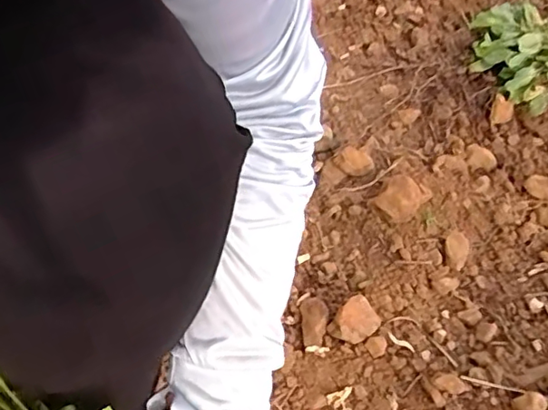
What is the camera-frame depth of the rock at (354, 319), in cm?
65.1
